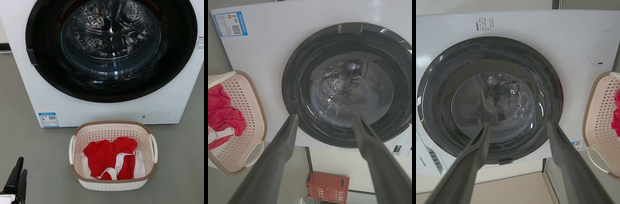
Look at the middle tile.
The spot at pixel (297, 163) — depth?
1505mm

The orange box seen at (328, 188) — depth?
1821mm

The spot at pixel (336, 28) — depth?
421mm

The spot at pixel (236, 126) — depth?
526mm

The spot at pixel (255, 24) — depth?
507mm

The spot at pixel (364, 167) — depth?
1646mm

